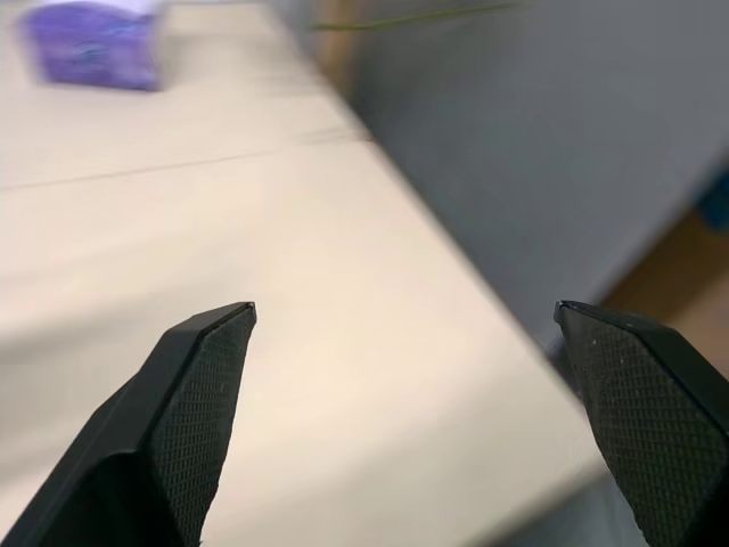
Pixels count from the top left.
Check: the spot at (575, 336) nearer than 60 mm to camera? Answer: no
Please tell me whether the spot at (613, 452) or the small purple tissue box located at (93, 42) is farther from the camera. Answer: the small purple tissue box located at (93, 42)
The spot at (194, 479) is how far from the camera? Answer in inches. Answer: 2.7 in
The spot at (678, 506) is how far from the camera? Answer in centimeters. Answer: 6.5 cm
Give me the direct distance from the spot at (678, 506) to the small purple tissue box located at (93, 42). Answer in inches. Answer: 22.9 in
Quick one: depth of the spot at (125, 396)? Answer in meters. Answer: 0.065 m
